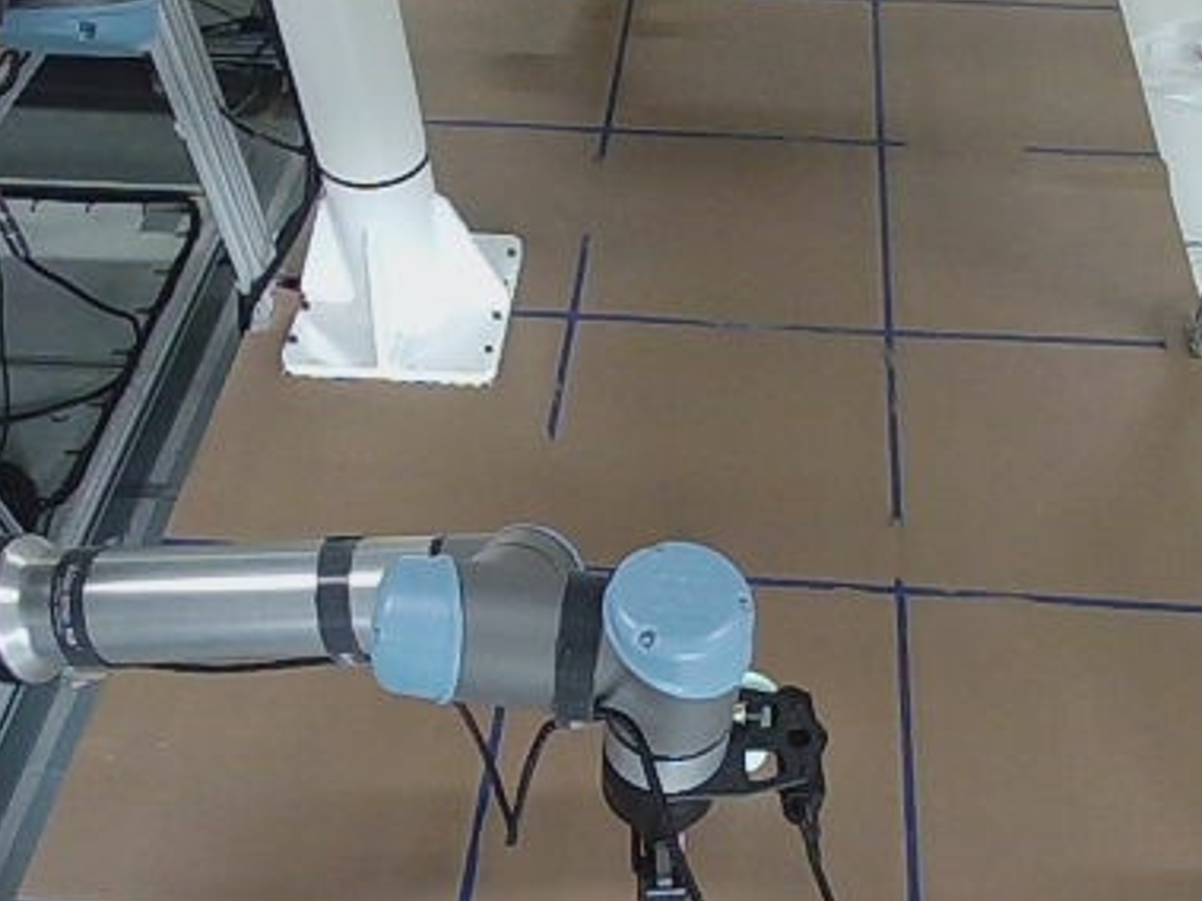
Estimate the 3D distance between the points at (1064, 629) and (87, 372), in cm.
211.6
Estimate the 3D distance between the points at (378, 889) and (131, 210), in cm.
235.5
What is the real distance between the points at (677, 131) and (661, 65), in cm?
18.3
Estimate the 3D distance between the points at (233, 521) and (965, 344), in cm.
89.6
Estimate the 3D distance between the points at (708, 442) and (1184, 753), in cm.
60.8
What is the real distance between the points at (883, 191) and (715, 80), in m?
0.363
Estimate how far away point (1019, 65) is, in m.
1.832
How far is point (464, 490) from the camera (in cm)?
131.8
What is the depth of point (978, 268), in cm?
155.3
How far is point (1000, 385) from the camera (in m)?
1.419
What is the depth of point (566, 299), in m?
1.505
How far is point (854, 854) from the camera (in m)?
1.069
